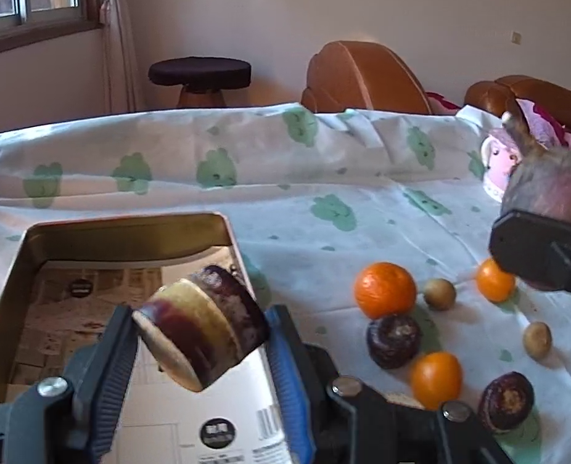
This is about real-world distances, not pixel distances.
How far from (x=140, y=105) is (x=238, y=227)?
225.0 cm

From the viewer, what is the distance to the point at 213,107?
2.099m

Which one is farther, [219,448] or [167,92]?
[167,92]

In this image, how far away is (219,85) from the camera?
195.4 centimetres

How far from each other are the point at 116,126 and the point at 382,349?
35.4 centimetres

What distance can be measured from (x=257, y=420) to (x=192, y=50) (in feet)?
8.260

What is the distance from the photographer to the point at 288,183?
1.393ft

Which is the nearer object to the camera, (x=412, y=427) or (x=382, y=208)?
(x=412, y=427)

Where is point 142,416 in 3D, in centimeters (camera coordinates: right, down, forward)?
(-7.3, 10.2, 17.7)

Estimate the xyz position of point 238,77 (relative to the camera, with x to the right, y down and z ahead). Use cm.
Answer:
(-23.6, -85.7, 196.9)

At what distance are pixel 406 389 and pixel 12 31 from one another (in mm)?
1792

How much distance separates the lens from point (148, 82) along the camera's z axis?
222.9 centimetres

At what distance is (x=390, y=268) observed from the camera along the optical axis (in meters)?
0.263

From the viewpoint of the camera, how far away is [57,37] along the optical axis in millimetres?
1433

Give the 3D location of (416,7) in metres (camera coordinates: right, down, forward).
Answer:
(0.985, -1.488, 2.153)

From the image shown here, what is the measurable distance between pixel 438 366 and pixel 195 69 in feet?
6.755

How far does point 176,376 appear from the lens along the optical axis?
3.88 inches

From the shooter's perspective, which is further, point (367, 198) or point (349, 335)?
point (367, 198)

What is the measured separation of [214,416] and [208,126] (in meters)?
0.324

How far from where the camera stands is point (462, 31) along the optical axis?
7.306 feet

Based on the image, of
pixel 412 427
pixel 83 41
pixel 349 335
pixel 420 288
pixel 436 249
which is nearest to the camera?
pixel 412 427

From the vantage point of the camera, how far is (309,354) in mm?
95

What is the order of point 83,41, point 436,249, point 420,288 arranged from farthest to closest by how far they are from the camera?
point 83,41 → point 436,249 → point 420,288
